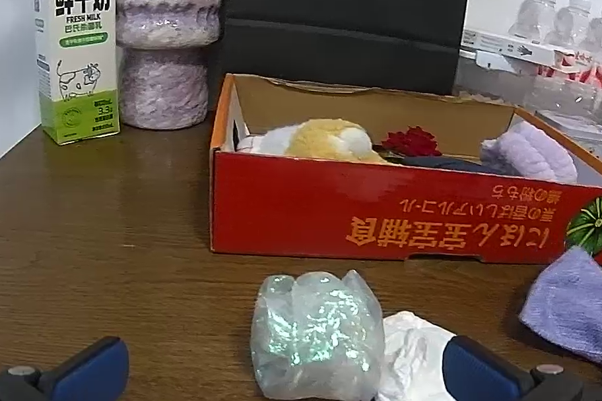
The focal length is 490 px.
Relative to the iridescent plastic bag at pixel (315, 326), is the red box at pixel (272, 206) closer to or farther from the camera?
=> Farther
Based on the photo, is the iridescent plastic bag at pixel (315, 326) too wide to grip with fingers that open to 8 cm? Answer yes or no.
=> No
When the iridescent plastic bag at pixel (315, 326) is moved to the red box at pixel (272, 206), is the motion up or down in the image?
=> Up
